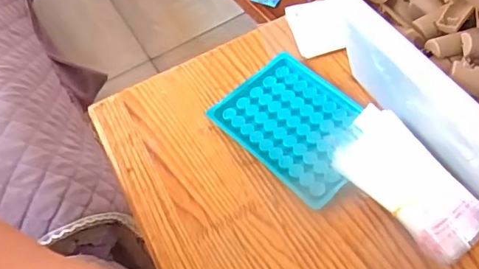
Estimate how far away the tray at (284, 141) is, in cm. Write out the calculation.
Opposite edges: (235, 88), (346, 184)
Real span ~ 12.2 cm
Apparent span = sqrt((346 - 235)**2 + (184 - 88)**2) = 147 px
Focal length ~ 480 px
Distance = focal length * real span / apparent span = 480 * 12.2 / 147 = 39.8 cm
